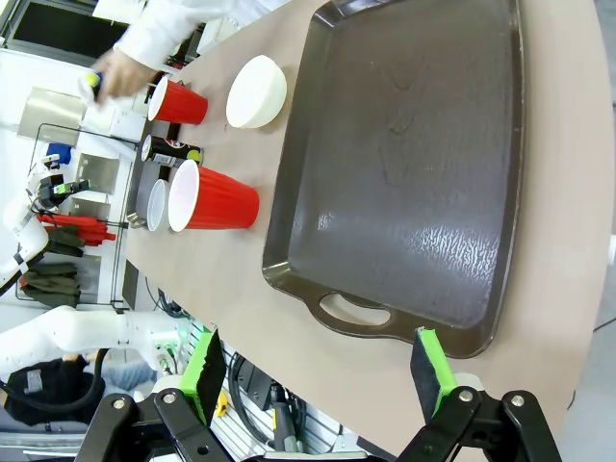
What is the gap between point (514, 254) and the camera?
240mm

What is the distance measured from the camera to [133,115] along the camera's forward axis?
4054 mm

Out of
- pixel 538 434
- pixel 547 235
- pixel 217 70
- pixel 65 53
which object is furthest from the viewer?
pixel 65 53

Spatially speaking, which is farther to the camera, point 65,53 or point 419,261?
point 65,53

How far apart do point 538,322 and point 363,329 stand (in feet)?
0.491

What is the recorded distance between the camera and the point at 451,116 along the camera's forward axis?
288 mm

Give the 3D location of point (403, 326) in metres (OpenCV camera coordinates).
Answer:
(0.078, 0.076, 0.287)

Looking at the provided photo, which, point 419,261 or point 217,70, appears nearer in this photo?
point 419,261

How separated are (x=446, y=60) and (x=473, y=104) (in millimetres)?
60

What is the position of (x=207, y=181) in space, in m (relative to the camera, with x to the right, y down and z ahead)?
(-0.134, -0.073, 0.427)

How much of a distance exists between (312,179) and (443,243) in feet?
0.615

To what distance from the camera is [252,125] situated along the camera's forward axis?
1.551 ft

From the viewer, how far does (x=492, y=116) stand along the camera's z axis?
0.260 metres

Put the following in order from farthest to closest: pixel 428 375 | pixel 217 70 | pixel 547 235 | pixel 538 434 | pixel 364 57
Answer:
pixel 217 70 → pixel 364 57 → pixel 547 235 → pixel 428 375 → pixel 538 434

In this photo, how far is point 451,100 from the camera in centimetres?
28.9

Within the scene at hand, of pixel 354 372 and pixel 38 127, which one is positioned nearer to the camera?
pixel 354 372

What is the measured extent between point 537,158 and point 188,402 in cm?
27.8

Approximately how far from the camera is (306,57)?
16.51 inches

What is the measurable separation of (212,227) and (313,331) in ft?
0.656

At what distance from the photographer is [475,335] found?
0.803 feet

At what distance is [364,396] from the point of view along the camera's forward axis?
32.7 cm

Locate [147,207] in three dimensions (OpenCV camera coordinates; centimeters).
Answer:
(-42.8, -8.1, 83.8)

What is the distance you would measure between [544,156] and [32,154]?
4.942m
